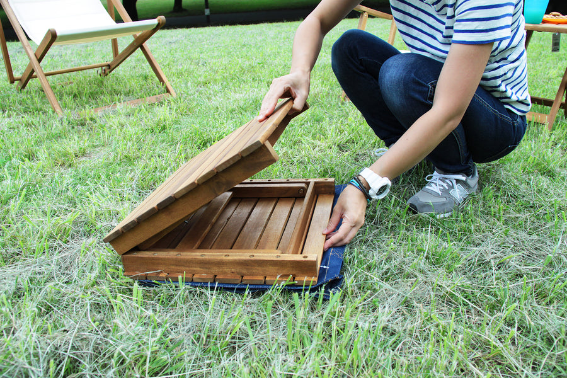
What is the distance between the camera and pixel column 310, row 283? 1.17 m
Please report the distance between the lens and the blue jeans. 1.38 m
Looking at this photo, would you say the gray sneaker at column 443, row 193 is nearer to the camera than pixel column 168, row 280? No
Pixel column 156, row 313 is how far from the camera? 1.18 m
Between the gray sneaker at column 443, row 193 and pixel column 178, row 280, what's the distance? 0.76 m
